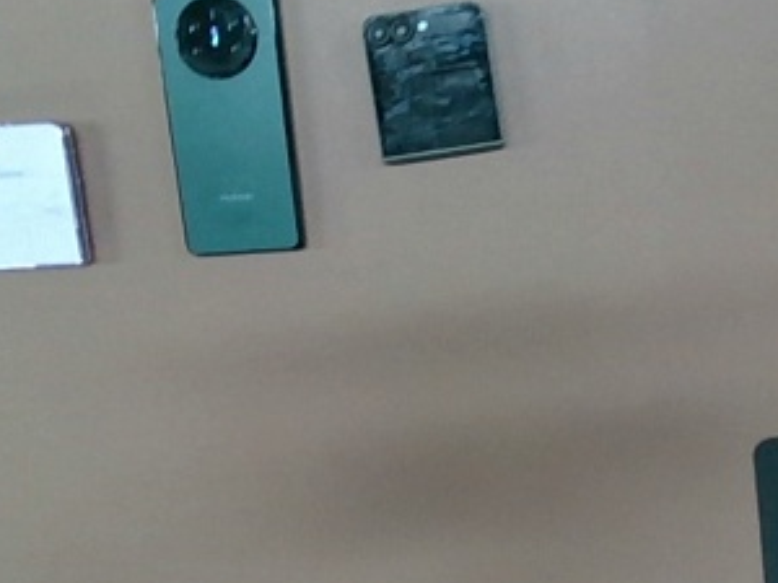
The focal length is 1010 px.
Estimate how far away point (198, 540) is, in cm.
65.9
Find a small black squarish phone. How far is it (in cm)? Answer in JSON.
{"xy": [426, 55], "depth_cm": 57.8}
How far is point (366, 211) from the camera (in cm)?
60.8
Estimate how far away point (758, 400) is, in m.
0.625
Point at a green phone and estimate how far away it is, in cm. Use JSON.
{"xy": [219, 29], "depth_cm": 57.5}
